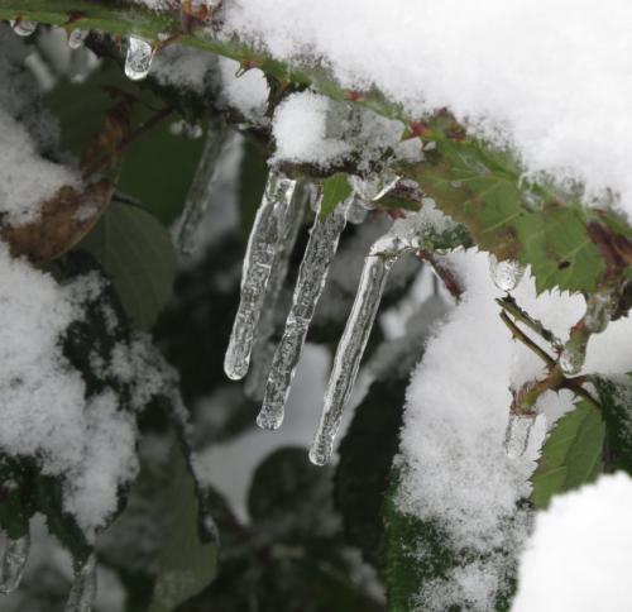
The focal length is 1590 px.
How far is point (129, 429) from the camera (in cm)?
62.4
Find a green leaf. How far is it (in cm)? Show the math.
Pixel: (512, 215)
Edges: (429, 154), (601, 278)
Apparent size = √((601 − 429)² + (278 − 154)²) = 212 px
Real size ≈ 6.3 cm
Depth = focal length × real size / apparent size = 1590 × 6.3 / 212 = 47.2 cm
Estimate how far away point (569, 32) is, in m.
0.478
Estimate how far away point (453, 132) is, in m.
0.469
